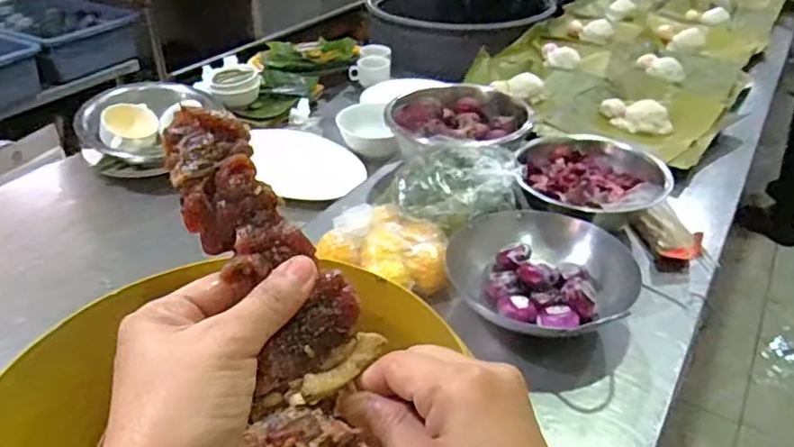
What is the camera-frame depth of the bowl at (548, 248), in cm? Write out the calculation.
Edge pixels: (445, 252), (639, 295)
Real span parallel to the image plane ≈ 26.8 cm
Span in the image = √((639 - 445)² + (295 - 252)²) = 199 px
Focal length ≈ 620 px
Depth = focal length × real span / span in the image = 620 × 26.8 / 199 = 83.5 cm
